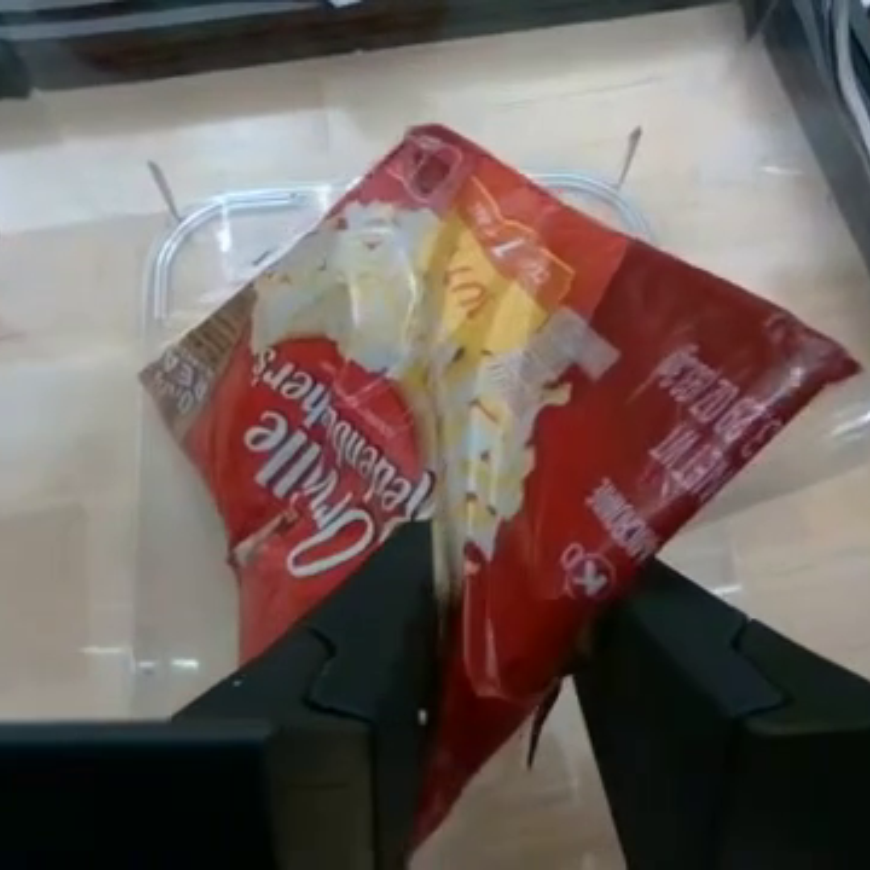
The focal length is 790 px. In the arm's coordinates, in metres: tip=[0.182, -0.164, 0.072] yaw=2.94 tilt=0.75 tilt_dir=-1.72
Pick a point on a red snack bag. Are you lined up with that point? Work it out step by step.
Red snack bag: at (491, 414)
Spot straight below the gripper: (514, 566)
Gap right in the picture ≈ -0.004 m
Gap up in the picture ≈ 0.014 m
Picture right, in the arm's axes = (cos(yaw), sin(yaw)) = (cos(2.94), sin(2.94)) = (-0.980, 0.200)
Picture up, in the arm's axes = (-sin(yaw), cos(yaw)) = (-0.200, -0.980)
Move = gap right * picture right + gap up * picture up = -0.004 * (-0.980, 0.200) + 0.014 * (-0.200, -0.980) = (0.001, -0.015) m
Target = tip + move = (0.182, -0.164) + (0.001, -0.015) = (0.183, -0.179) m
Distance to move = sqrt(0.001^2 + (-0.015)^2) = 0.015 m
Lined up (within 0.02 m)? 0.015 < 0.02, so yes
